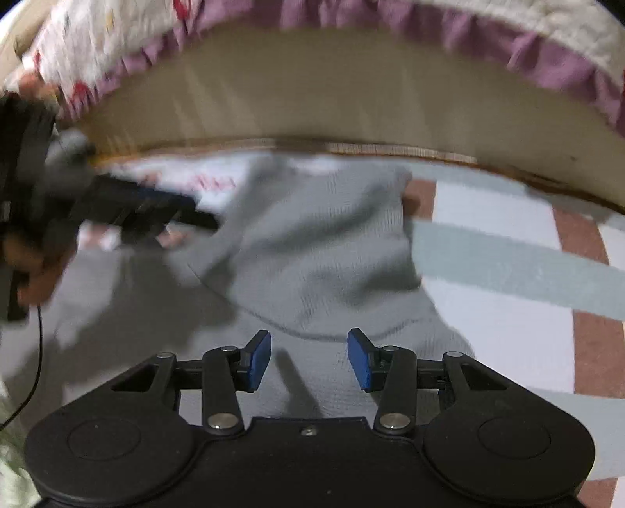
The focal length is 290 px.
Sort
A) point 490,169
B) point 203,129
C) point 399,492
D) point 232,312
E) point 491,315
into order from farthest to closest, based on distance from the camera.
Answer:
point 203,129, point 490,169, point 232,312, point 491,315, point 399,492

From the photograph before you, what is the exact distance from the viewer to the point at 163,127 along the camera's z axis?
46.4cm

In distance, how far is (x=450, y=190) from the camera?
0.872 feet

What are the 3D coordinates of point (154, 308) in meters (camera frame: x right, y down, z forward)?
(-0.142, 0.035, 0.235)

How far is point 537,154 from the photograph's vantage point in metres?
0.238

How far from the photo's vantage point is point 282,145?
376mm

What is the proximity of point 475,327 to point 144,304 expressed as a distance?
27.8 centimetres

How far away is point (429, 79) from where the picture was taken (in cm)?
24.1

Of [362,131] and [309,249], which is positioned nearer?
[309,249]

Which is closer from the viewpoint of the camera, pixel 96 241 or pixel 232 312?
pixel 232 312

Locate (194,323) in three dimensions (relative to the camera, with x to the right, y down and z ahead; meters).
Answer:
(-0.094, 0.043, 0.218)

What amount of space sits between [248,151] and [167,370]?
1.216 feet

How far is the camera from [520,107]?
210 millimetres

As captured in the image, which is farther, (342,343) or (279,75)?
(279,75)

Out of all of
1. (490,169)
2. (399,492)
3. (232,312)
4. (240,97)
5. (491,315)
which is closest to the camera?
(399,492)

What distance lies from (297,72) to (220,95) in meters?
0.139

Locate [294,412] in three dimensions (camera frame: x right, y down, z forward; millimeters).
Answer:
(-10, 88, 164)

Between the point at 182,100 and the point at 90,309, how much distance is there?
1.191 ft

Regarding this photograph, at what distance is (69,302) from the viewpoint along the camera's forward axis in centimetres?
26.5

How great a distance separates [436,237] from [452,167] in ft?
0.393

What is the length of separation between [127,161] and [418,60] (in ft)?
1.873

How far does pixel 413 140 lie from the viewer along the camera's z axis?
31.1 cm

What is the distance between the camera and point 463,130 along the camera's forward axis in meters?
0.269
